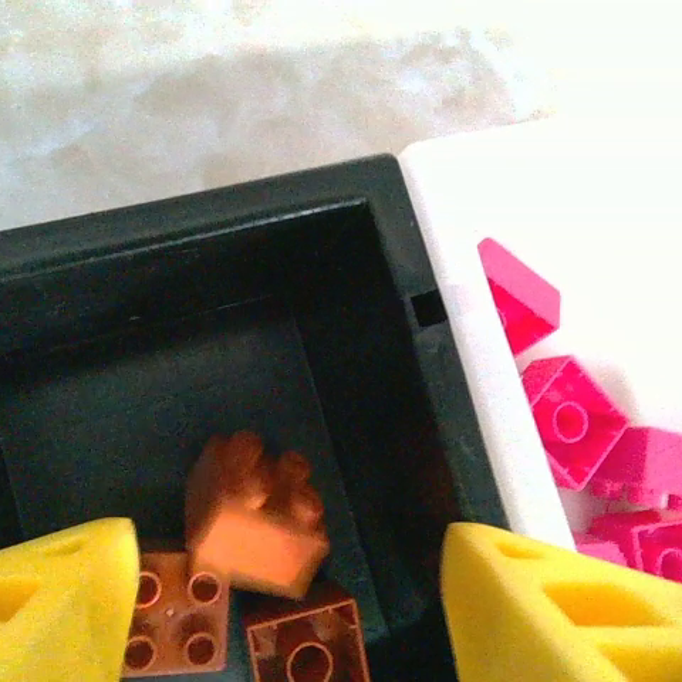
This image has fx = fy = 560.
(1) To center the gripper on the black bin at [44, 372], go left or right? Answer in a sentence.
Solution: Relative to my fingers, the black bin at [44, 372] is on my left.
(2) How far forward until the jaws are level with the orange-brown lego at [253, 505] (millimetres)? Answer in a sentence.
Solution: Counting only the direction the gripper points, the orange-brown lego at [253, 505] is ahead of the jaw tips by 43mm.
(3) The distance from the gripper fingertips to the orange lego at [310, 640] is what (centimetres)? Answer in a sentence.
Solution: From the fingertips, the distance to the orange lego at [310, 640] comes to 8cm.
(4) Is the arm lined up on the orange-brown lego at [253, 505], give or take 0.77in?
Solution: Nope
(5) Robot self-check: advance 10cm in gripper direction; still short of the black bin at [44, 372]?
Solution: Nope
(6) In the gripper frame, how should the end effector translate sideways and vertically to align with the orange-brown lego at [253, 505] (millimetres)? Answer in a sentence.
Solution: Aligning the claw with the orange-brown lego at [253, 505] in gripper coordinates takes 10mm left and 29mm down.
